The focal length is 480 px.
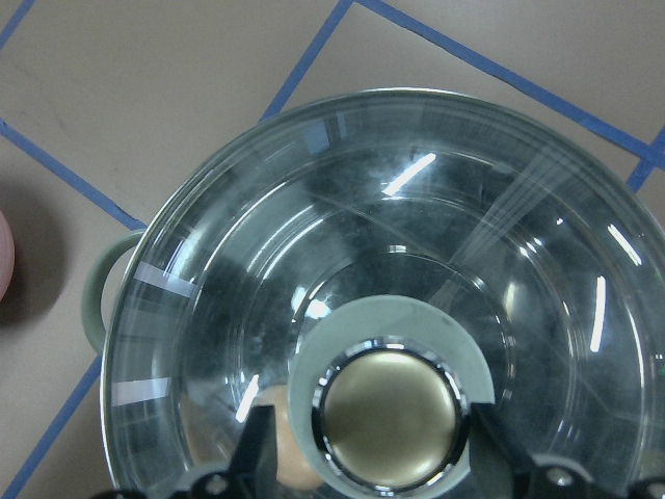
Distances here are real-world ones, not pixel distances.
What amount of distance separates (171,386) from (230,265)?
65 millimetres

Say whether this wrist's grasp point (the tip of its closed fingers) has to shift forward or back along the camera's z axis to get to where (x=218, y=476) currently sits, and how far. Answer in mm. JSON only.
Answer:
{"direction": "back", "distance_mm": 52}

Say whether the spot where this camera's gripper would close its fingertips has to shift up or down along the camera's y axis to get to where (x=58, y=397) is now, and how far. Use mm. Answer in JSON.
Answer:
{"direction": "down", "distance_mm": 53}

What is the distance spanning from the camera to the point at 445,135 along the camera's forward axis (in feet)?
0.74

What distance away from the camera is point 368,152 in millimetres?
238

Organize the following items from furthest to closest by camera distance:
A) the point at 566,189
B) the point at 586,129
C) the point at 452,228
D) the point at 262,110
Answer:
the point at 262,110 → the point at 586,129 → the point at 452,228 → the point at 566,189

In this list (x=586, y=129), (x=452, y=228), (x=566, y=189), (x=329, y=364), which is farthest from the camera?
(x=586, y=129)

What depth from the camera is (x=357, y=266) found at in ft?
0.96

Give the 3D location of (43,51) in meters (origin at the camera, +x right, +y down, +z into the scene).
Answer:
(-0.247, -0.163, 0.398)

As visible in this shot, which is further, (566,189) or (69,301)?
(69,301)

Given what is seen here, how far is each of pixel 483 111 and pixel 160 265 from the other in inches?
6.39

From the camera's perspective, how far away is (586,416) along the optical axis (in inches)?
8.85

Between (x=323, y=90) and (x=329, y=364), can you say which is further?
(x=323, y=90)

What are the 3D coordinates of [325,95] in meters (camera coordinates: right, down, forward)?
(-0.010, -0.113, 0.358)

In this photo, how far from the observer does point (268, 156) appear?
0.23 meters

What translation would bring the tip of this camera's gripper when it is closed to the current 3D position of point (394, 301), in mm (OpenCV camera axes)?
(9, -41, 9)

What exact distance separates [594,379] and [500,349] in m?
0.06

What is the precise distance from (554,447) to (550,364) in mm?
40

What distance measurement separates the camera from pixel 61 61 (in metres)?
0.39

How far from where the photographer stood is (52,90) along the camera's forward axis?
1.285ft

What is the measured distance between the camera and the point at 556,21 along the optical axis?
13.47 inches

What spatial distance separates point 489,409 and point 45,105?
41.1 centimetres

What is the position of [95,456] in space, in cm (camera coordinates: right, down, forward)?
(-17.8, 15.4, 34.9)

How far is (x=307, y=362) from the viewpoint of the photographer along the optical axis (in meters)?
0.16

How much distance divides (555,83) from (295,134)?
21.6cm

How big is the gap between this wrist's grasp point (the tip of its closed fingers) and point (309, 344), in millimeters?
34
